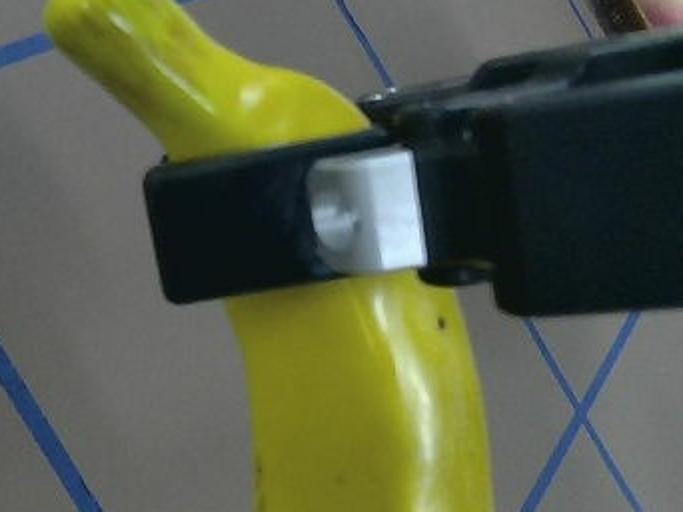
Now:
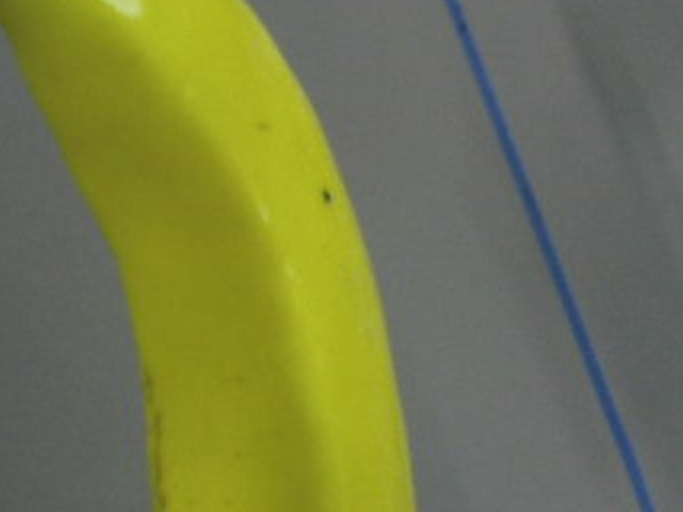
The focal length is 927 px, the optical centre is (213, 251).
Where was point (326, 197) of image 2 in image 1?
moved
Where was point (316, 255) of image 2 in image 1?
moved
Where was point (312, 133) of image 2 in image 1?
moved
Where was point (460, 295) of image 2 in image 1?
out of view
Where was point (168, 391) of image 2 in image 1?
moved
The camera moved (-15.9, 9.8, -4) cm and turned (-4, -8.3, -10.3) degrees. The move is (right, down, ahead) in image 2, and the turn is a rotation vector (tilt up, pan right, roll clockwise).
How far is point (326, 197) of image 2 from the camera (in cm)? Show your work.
Match in image 1: it moved, so can't triangulate
Depth by eye ~ 11.7 cm
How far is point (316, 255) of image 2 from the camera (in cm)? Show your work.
Match in image 1: it moved, so can't triangulate
Depth by eye ~ 11.1 cm
